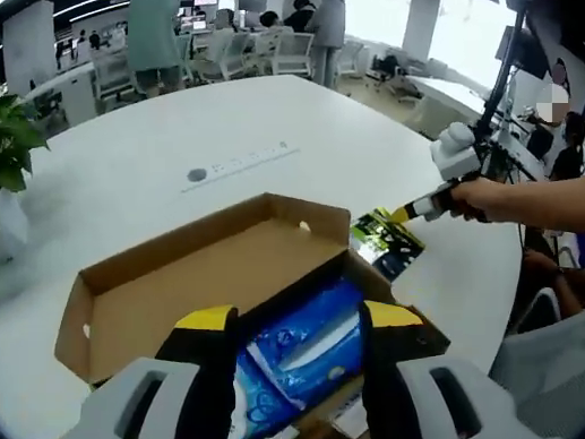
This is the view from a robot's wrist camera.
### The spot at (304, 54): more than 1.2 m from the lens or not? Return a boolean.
True

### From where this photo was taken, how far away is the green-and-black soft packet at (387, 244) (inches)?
14.0 in

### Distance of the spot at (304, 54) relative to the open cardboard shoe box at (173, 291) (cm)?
307.6 cm

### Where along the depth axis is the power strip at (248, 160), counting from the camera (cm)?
47.8 cm

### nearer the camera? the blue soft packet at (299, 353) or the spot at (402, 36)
The blue soft packet at (299, 353)

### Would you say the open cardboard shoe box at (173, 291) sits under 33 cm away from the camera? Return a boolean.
True

